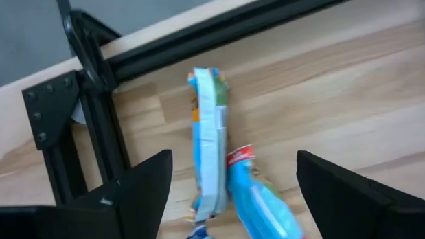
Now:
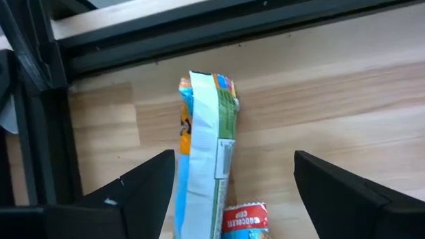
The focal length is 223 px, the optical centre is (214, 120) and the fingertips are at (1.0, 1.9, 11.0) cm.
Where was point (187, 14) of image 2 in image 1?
[183, 33]
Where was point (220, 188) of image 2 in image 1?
[221, 136]
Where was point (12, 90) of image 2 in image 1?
[80, 95]
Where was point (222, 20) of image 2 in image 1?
[207, 34]
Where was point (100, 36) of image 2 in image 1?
[132, 54]
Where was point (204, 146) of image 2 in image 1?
[207, 111]
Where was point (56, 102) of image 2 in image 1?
[107, 101]
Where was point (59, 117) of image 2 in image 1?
[109, 112]
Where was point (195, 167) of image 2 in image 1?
[204, 124]
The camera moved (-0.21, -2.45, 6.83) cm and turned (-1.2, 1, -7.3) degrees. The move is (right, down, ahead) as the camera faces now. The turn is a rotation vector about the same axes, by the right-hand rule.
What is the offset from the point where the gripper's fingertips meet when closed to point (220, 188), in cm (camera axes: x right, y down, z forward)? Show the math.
In image 1: (221, 136)
Lens distortion: small
Without the rotation = (221, 136) rotated by (1.2, -1, 7.3) degrees = (215, 132)
Disparity in y = 132 − 188 = -56 px
Pixels from centre = 132 − 120 = 12 px
Depth = (focal length × move down − pixels from centre × move ahead) / disparity = (223 × (-2.45) − 12 × 6.83) / (-56) = (-546.35 − 81.96) / (-56) = -628.31 / (-56) = 11.2 cm
Right of the camera = (x − centre x) × depth / focal length = (220 − 214) × 11.2 / 223 = 0.3 cm
Down from the camera = (y − centre y) × depth / focal length = (188 − 120) × 11.2 / 223 = 3.4 cm
Offset = (right, down, depth) − fingertips = (0.3, 3.4, 11.2) − (1.0, 1.9, 11.0) = (-0.7, 1.5, 0.2) cm
Between the fingers? maybe
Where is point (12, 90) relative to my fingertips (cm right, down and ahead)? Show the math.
In image 1: (80, 95)
Lens distortion: small
Without the rotation = (80, 95) rotated by (1.2, -1, 7.3) degrees = (79, 73)
Disparity in x = 79 − 12 = 67 px
Pixels from centre = 79 − 214 = -135 px
Depth = (focal length × move right − pixels from centre × move ahead) / disparity = (223 × (-0.21) − (-135) × 6.83) / 67 = (-46.83 − (-922.05)) / 67 = 875.22 / 67 = 13.1 cm
Right of the camera = (x − centre x) × depth / focal length = (12 − 214) × 13.1 / 223 = -11.9 cm
Down from the camera = (y − centre y) × depth / focal length = (90 − 120) × 13.1 / 223 = -1.8 cm
Offset = (right, down, depth) − fingertips = (-11.9, -1.8, 13.1) − (1.0, 1.9, 11.0) = (-12.9, -3.7, 2.1) cm
Between the fingers? no
